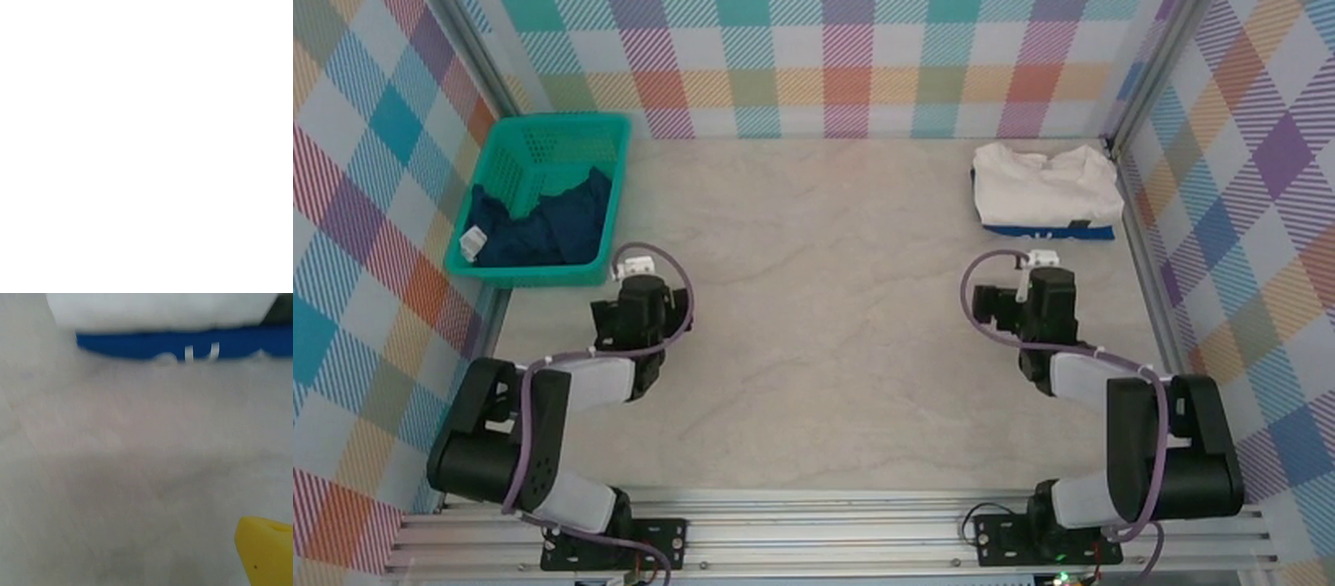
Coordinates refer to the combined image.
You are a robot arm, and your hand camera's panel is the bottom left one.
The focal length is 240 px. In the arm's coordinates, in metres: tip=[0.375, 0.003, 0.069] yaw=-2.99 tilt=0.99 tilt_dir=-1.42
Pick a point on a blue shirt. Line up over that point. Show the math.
Blue shirt: at (120, 345)
Going straight down, the gripper lands at: (115, 548)
Error right in the image: about 0.006 m
Error up in the image: about 0.153 m
Image right, in the arm's axes = (cos(yaw), sin(yaw)) = (cos(-2.99), sin(-2.99)) = (-0.989, -0.151)
Image up, in the arm's axes = (-sin(yaw), cos(yaw)) = (0.151, -0.989)
Move = error right * image right + error up * image up = 0.006 * (-0.989, -0.151) + 0.153 * (0.151, -0.989) = (0.017, -0.152) m
Goal = tip + move = (0.375, 0.003) + (0.017, -0.152) = (0.392, -0.149) m
Length of the move = sqrt(0.017^2 + (-0.152)^2) = 0.153 m
Lined up before the move (within 0.02 m)? 0.153 >= 0.02, so no
